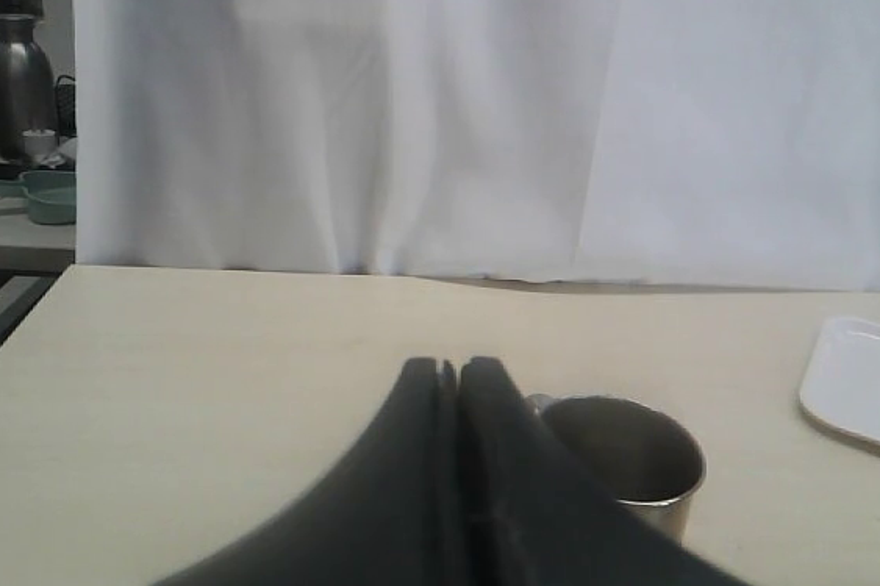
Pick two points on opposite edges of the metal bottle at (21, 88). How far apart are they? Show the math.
True size ~ 14.4 cm
Edge pixels: (16, 15), (24, 132)
Apparent size = sqrt((24 - 16)**2 + (132 - 15)**2) = 117 px
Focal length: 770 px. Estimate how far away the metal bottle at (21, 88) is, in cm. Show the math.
Depth = focal length * true size / apparent size = 770 * 14.4 / 117 = 94.8 cm
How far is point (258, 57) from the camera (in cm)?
62.0
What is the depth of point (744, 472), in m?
0.481
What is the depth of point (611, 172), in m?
0.681
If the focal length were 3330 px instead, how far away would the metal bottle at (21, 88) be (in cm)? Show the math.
Depth = focal length * true size / apparent size = 3330 * 14.4 / 117 = 409.8 cm
